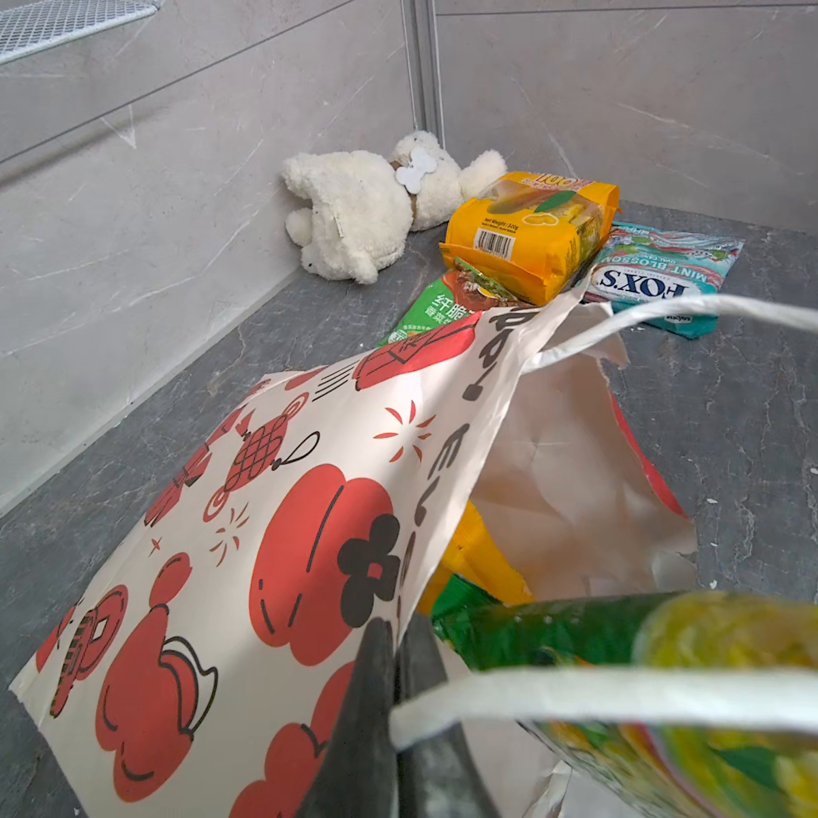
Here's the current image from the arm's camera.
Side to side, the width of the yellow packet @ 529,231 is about 144 millimeters.
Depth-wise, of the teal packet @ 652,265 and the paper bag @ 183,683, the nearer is the paper bag.
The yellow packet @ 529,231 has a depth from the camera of 469 millimeters.
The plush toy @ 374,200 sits 525 millimeters from the camera.
